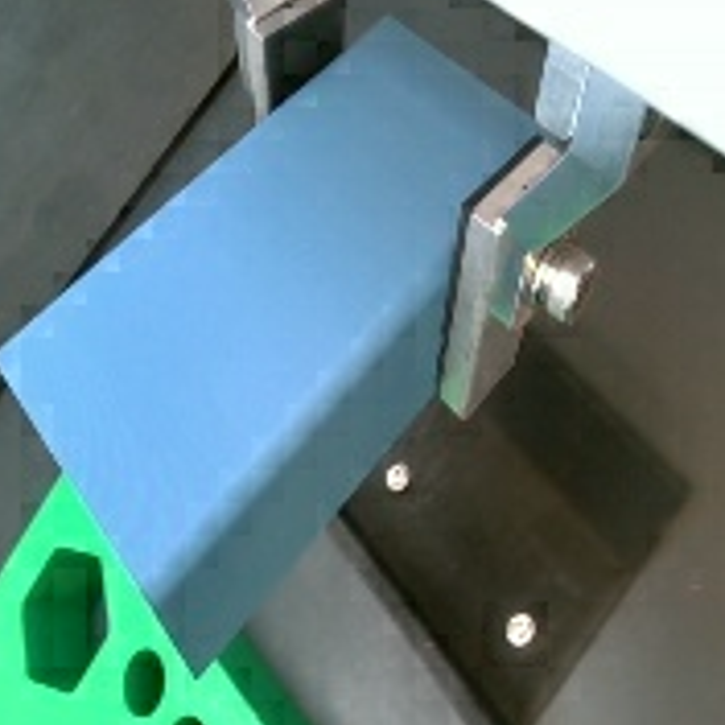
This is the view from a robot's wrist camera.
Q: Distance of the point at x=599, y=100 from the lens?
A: around 110 millimeters
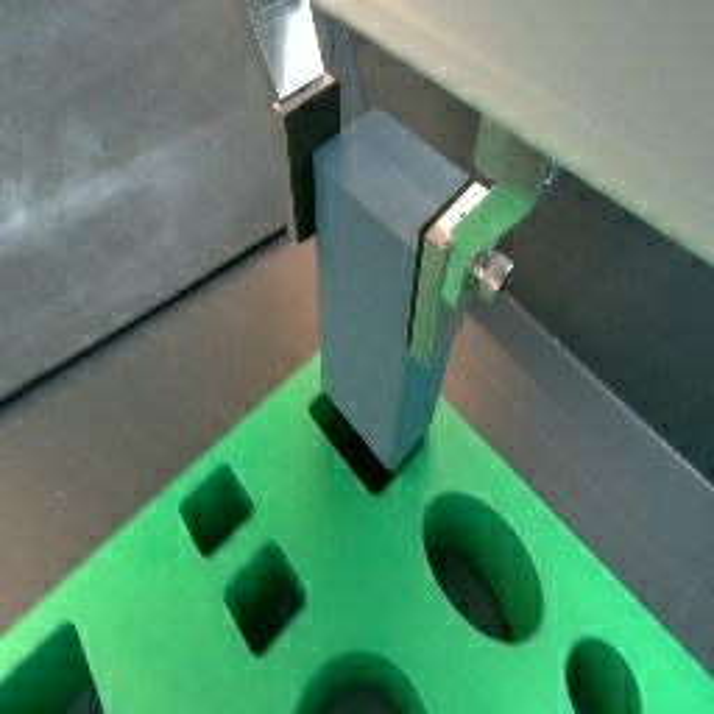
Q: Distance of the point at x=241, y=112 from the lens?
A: around 351 millimeters
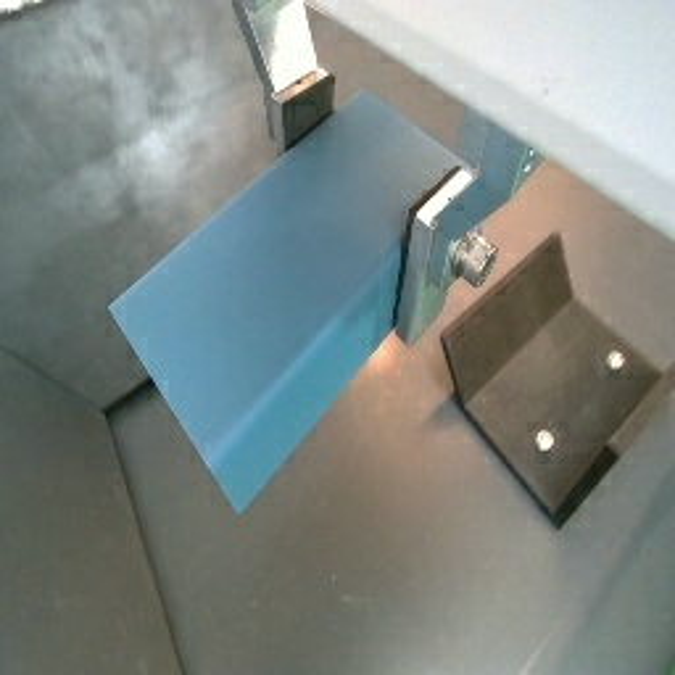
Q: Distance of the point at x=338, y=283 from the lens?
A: around 124 millimeters
